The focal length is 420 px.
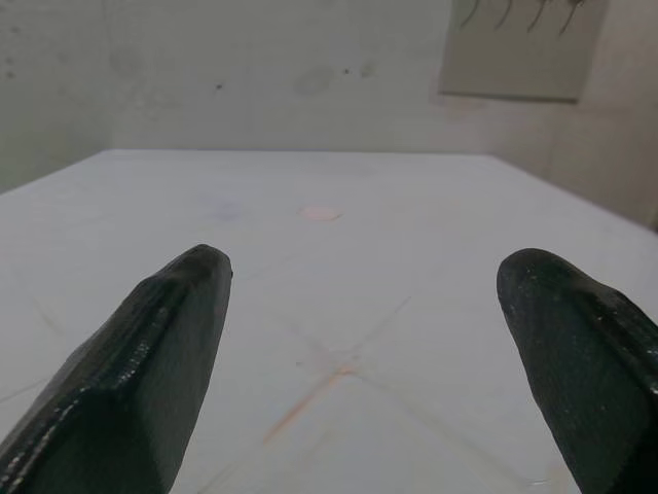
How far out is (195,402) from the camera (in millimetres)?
82

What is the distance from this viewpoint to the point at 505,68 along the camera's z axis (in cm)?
83.9

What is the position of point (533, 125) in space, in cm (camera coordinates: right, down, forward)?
(43.5, -24.3, 88.0)

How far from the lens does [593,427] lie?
0.225ft

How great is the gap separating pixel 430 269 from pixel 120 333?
0.314 m

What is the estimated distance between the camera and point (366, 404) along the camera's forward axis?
0.683 ft

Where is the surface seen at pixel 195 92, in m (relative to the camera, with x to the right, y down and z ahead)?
(-0.271, -0.301, 0.846)

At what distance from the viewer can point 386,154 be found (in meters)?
0.859

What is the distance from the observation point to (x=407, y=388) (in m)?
0.221

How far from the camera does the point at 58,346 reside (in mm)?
239

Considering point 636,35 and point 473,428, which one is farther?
point 636,35

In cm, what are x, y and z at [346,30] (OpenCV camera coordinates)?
(3.7, -41.8, 82.9)

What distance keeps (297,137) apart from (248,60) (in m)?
0.180

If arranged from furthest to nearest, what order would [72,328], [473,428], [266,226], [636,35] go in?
[636,35], [266,226], [72,328], [473,428]

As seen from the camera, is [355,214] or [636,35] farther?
[636,35]

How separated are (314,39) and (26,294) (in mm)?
723

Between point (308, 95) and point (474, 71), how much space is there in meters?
0.340

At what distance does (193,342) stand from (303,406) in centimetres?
14.4

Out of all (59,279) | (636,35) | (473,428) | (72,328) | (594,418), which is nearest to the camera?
(594,418)

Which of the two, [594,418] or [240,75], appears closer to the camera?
[594,418]

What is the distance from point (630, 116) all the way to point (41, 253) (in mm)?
1081

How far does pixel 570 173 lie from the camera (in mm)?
926

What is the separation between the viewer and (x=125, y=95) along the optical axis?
2.757 feet
